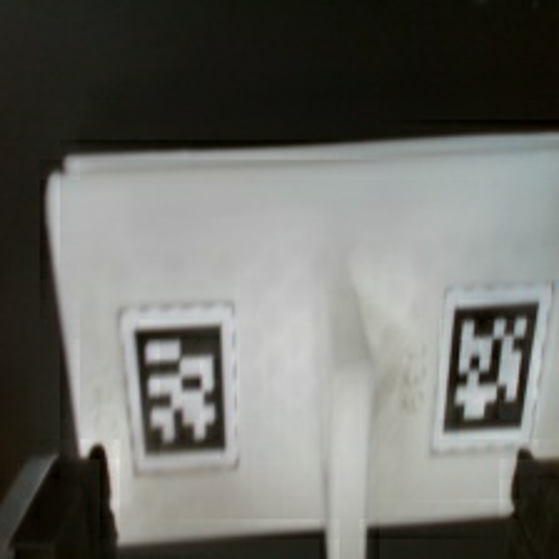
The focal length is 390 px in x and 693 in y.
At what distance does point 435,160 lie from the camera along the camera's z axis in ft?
0.276

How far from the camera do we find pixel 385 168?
0.084 meters

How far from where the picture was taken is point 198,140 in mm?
94

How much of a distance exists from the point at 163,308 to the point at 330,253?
0.126 feet

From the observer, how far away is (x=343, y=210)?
86mm

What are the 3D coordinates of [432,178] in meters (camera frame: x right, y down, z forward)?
(0.032, -0.012, 0.085)

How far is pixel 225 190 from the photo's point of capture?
0.084 metres

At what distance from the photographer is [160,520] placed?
0.334ft

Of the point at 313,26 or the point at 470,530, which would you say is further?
the point at 470,530

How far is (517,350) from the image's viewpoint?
0.094 meters

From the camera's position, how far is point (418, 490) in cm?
10.2

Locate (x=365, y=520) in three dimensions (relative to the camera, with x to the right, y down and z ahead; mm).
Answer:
(17, 29, 82)

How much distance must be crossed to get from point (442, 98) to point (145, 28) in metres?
0.069

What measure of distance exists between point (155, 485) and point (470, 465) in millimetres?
80

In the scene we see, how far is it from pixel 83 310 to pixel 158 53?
3.7cm

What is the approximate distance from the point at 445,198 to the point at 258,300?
0.141ft

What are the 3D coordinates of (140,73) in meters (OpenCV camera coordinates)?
(-0.033, -0.026, 0.090)

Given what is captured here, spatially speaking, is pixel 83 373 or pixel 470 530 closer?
pixel 83 373

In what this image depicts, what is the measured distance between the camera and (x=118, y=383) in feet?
0.305

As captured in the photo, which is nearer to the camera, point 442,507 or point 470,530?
point 442,507
